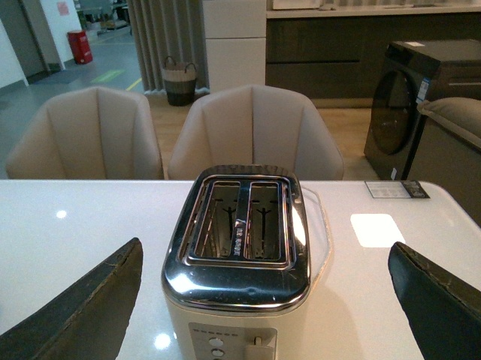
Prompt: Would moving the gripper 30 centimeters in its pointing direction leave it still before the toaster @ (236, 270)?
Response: no

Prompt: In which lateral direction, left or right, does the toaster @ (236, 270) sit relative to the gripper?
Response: From what I can see, left.

